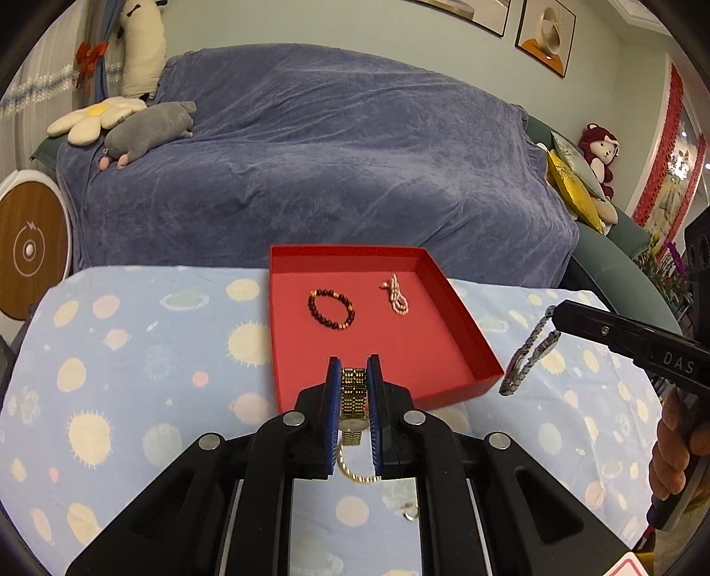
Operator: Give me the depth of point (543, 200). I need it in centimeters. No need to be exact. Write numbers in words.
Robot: one hundred four centimetres
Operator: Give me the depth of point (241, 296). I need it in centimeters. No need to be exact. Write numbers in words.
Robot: thirty-five centimetres
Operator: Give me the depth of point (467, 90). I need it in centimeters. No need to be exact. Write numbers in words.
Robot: one hundred nine centimetres
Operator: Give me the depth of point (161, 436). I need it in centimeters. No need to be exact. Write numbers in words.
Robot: nineteen centimetres
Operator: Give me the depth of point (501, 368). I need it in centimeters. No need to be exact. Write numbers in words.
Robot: twenty-seven centimetres
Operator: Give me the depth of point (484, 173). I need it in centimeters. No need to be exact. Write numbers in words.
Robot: one hundred four centimetres
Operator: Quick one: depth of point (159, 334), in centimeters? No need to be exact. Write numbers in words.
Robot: twenty-seven centimetres
